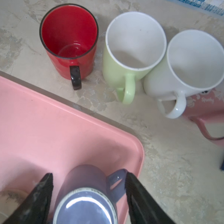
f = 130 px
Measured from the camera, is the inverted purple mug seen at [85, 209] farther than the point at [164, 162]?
No
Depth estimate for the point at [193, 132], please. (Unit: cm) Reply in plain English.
The point at [193, 132] sits 29 centimetres from the camera.
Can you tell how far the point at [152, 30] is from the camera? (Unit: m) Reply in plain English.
From where the picture was taken, the point at [152, 30] is about 0.20 metres away.
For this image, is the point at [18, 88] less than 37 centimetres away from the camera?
Yes
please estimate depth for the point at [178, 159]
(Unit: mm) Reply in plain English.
The point at [178, 159] has a depth from the camera of 273 millimetres.
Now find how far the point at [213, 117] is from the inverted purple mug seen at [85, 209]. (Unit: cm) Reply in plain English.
The estimated distance from the point at [213, 117] to the inverted purple mug seen at [85, 209] is 23 centimetres.
